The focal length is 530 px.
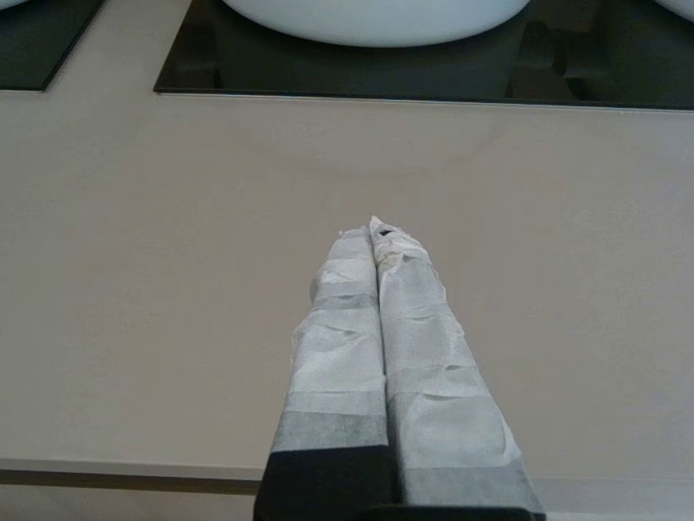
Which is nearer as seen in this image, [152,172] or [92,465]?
[92,465]

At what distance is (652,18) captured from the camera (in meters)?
0.45

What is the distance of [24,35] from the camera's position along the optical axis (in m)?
0.42

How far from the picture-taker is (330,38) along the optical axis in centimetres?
41.0

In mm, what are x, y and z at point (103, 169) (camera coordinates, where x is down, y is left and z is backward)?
(-58, 156, -334)

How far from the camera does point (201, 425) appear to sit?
234 mm

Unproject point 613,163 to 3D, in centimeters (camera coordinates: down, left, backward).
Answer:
(-6.2, -17.1, -34.2)

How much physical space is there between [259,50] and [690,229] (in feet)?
1.06

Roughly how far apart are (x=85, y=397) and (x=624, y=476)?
0.796 ft

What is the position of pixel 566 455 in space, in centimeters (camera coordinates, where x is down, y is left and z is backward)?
(8.5, -9.6, -22.9)

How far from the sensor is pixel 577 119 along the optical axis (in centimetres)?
36.9

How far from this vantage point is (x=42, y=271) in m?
0.28

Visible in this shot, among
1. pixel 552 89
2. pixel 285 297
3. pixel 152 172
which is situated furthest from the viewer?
pixel 552 89

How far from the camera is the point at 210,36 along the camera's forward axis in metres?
0.43

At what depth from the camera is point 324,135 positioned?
0.35m

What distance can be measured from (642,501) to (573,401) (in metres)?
0.05

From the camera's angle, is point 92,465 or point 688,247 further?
point 688,247

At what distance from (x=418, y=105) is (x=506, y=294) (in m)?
0.16

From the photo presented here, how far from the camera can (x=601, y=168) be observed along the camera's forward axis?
1.114 ft

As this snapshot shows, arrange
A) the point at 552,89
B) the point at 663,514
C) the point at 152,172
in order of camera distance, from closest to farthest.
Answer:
the point at 663,514
the point at 152,172
the point at 552,89

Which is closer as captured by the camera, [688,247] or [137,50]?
[688,247]

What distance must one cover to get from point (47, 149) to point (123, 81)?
3.26 inches

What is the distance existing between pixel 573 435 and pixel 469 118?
22.2 cm
